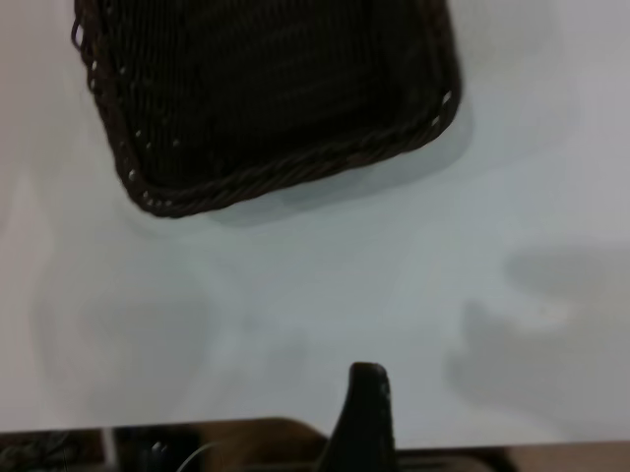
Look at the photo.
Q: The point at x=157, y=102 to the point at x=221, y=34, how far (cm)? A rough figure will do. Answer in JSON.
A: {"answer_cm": 9}
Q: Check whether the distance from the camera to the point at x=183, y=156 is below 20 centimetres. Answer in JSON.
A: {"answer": false}
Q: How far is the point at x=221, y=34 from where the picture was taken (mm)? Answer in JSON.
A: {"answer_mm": 443}
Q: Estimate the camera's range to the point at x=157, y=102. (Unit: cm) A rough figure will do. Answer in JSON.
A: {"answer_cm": 38}
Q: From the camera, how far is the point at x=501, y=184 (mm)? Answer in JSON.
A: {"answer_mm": 390}
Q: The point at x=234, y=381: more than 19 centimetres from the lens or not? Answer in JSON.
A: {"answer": true}
